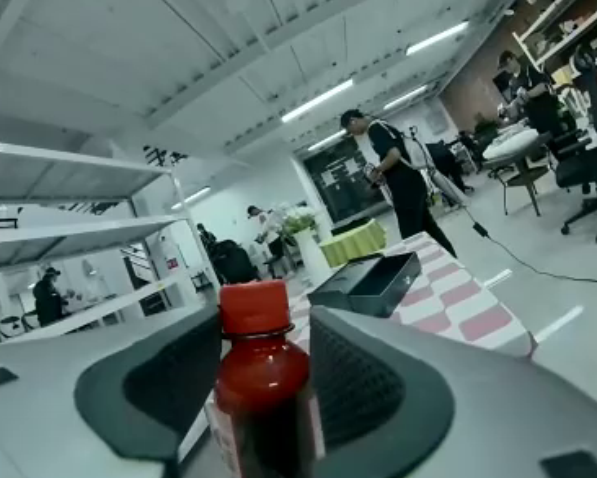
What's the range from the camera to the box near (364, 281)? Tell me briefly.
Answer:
It's roughly 0.72 meters from the lens.
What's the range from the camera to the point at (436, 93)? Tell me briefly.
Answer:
It's roughly 4.14 meters from the lens.
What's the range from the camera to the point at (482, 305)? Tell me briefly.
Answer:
It's roughly 0.42 meters from the lens.
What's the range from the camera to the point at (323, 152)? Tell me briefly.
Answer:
It's roughly 5.12 meters from the lens.
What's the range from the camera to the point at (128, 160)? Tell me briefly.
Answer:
It's roughly 2.12 meters from the lens.
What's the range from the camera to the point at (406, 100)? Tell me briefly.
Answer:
It's roughly 4.27 meters from the lens.
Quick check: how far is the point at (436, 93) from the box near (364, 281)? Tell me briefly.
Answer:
Somewhere around 5.23 meters.
